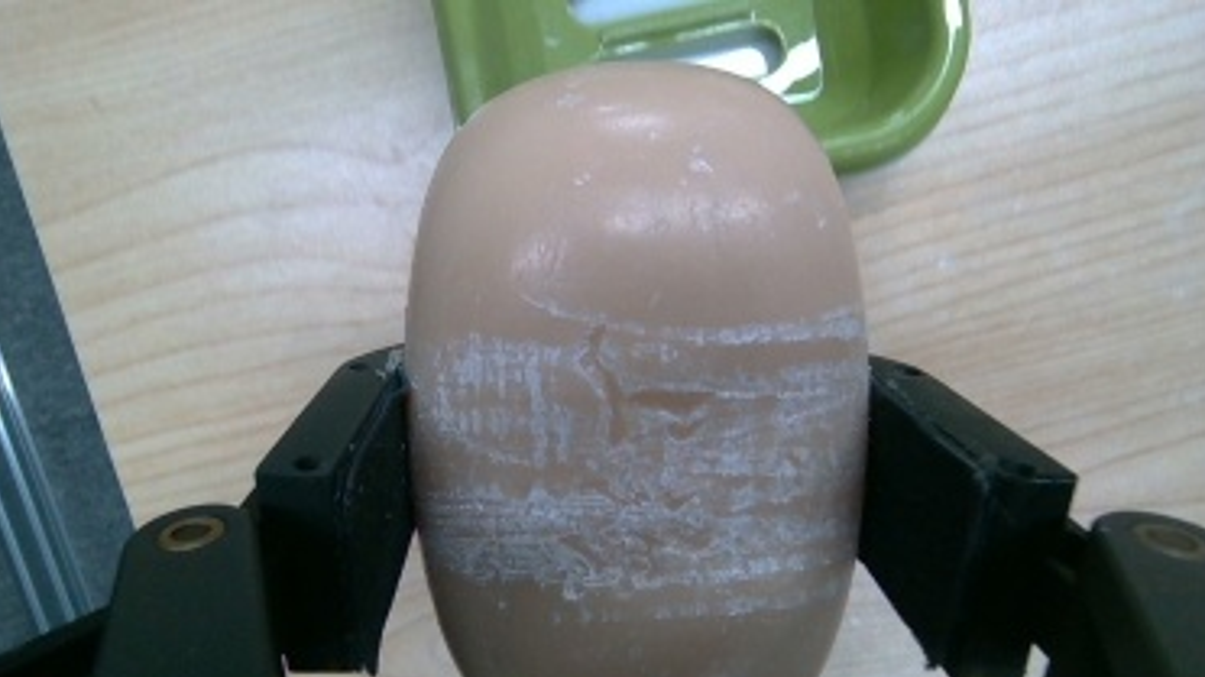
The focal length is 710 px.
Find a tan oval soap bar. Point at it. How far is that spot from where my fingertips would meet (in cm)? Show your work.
Where the fingertips would meet: at (616, 401), depth ≈ 11.2 cm
Tan oval soap bar: at (636, 351), depth ≈ 6.9 cm
Forward = object depth − fingertip depth = 6.9 − 11.2 = -4.3 cm
Right of the fingertips ≈ -0.2 cm
Down from the fingertips ≈ -0.6 cm
Total distance = √(forward² + right² + down²) = √((-4.3)² + (-0.2)² + (-0.6)²) = 4.3 cm
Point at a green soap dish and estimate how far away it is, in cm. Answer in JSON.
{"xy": [856, 56], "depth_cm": 14.7}
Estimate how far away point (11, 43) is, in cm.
16.8
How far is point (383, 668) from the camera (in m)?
0.181
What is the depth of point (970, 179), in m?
0.158
